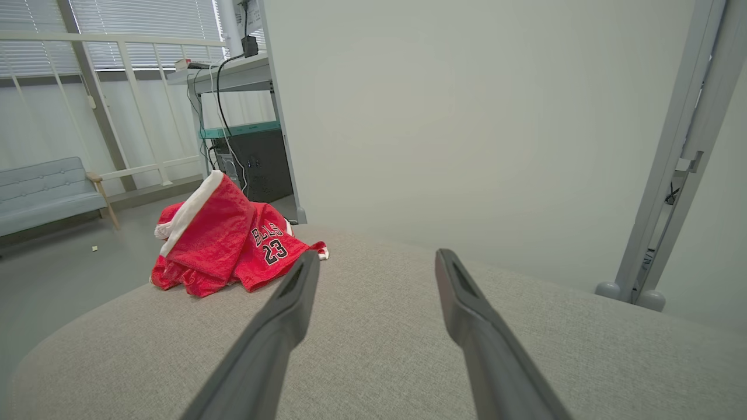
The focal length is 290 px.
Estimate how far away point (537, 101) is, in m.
0.534
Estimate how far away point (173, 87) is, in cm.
226.3
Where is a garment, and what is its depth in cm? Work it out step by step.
Position in the image: (231, 244)
Edges: (203, 296), (265, 204)
Apparent size = √((265 − 203)² + (296 − 204)²) = 111 px
True size ≈ 16.1 cm
Depth = focal length × true size ÷ apparent size = 290 × 16.1 ÷ 111 = 42.1 cm
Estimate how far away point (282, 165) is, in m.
2.068
